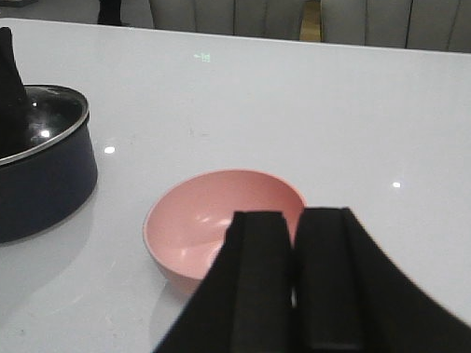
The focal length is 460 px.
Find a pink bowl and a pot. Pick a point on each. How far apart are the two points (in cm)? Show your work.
Pink bowl: at (186, 224), depth ≈ 40.7 cm
Pot: at (36, 185), depth ≈ 41.7 cm
Offset in the image plane ≈ 14.0 cm
Depth offset = 41.7 - 40.7 = 1.0 cm
Straight-line distance = √(offset in the image plane² + depth offset²) = √(14.0² + 1.0²) = 14.0 cm
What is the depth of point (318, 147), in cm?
57.7
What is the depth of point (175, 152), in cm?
56.9
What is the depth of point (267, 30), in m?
1.355
